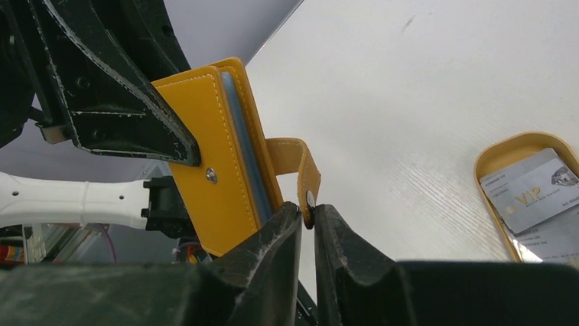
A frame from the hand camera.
Would a person facing the camera need to reach to their left to get the tan tray located at (525, 144)?
Answer: yes
Suppose the robot wants the tan tray located at (525, 144) dead centre in its view. Should it rotate the camera right or left?
Answer: right
